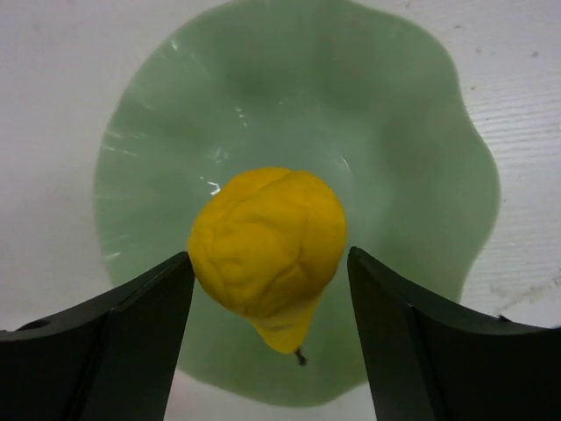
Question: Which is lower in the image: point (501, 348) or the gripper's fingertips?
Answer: Point (501, 348).

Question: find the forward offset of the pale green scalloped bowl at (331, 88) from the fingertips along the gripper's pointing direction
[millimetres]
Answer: Roughly 113 millimetres.

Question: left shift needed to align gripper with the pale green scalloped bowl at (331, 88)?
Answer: No

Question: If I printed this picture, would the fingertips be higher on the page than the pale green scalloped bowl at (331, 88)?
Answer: No.

